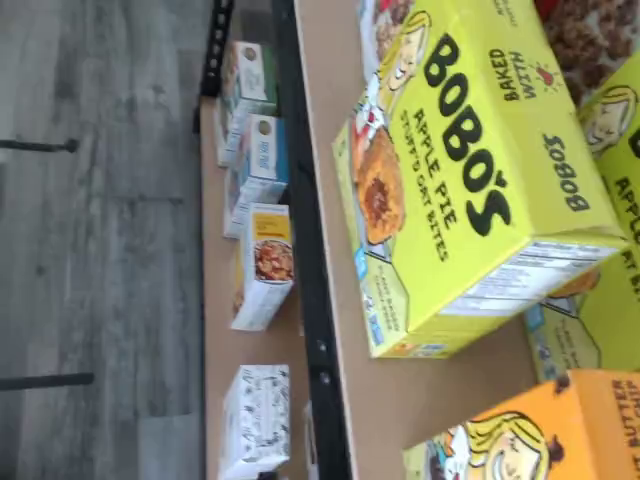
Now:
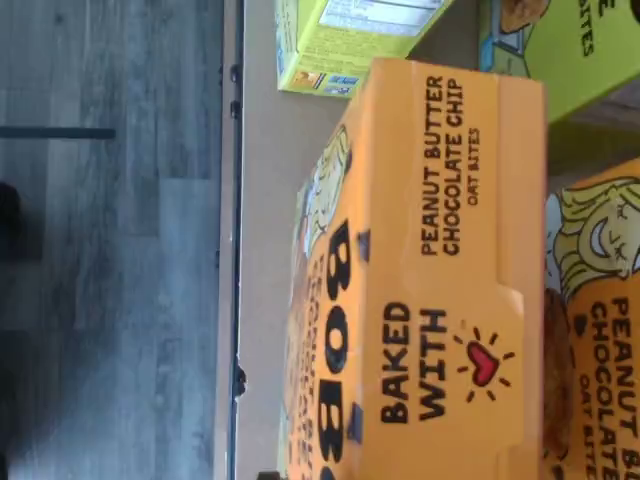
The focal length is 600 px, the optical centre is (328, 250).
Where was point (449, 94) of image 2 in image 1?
[631, 393]
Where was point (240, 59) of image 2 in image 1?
[329, 331]
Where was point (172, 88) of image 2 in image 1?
[152, 327]
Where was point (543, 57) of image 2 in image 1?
[602, 322]
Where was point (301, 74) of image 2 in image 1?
[400, 346]
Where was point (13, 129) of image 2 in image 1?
out of view
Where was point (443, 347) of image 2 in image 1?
out of view
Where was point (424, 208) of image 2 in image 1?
out of view
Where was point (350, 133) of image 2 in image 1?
[545, 425]
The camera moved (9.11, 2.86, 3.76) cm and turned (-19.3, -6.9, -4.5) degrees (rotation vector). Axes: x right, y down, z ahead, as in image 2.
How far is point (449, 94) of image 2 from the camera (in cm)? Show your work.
Match in image 1: (631, 393)
Lens distortion: small
With the camera's turn undone = (631, 393) rotated by (19.3, 6.9, 4.5) degrees = (712, 218)
Shift in x = 712 − 449 = 263 px
Pixels from centre = 712 − 328 = 384 px
Depth = (focal length × move right − pixels from centre × move ahead) ÷ shift = (600 × 9.11 − 384 × 3.76) ÷ 263 = (5466 − 1443.84) ÷ 263 = 4022.16 ÷ 263 = 15.3 cm
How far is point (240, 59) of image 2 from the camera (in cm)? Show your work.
Match in image 1: (329, 331)
Lens distortion: small
With the camera's turn undone = (329, 331) rotated by (19.3, 6.9, 4.5) degrees = (404, 129)
Shift in x = 404 − 240 = 164 px
Pixels from centre = 404 − 328 = 76 px
Depth = (focal length × move right − pixels from centre × move ahead) ÷ shift = (600 × 9.11 − 76 × 3.76) ÷ 164 = (5466 − 285.76) ÷ 164 = 5180.24 ÷ 164 = 31.6 cm
